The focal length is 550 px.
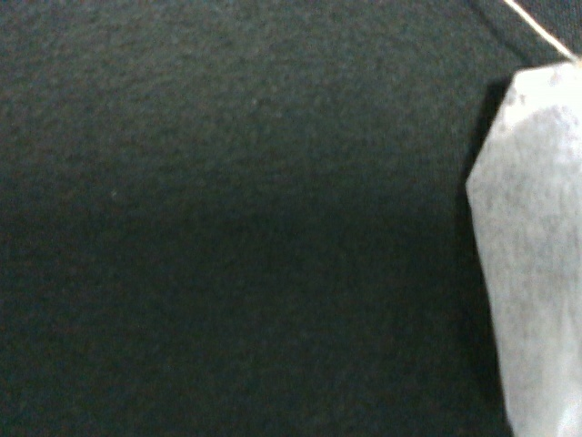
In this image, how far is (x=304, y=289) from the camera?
0.089 meters

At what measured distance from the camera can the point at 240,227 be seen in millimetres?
89

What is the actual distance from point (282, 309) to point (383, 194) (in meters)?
0.025

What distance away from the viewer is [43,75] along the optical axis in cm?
9.0

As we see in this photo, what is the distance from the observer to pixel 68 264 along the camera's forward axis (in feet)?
0.293

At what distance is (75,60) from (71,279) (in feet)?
0.115

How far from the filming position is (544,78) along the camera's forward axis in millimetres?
82

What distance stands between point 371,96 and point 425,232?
0.077 ft

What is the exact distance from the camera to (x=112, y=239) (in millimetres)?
89

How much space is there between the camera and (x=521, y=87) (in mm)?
83

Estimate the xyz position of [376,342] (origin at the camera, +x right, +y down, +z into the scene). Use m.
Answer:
(0.013, 0.020, 0.089)

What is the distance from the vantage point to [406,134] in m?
0.089

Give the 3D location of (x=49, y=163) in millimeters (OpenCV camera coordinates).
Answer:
(-39, -9, 89)

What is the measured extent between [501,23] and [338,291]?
1.96 inches

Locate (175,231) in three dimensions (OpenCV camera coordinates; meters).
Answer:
(-0.019, 0.002, 0.089)

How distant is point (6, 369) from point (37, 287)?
0.55 inches

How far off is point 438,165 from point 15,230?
0.069 meters

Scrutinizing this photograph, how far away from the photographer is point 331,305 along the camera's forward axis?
0.291 feet
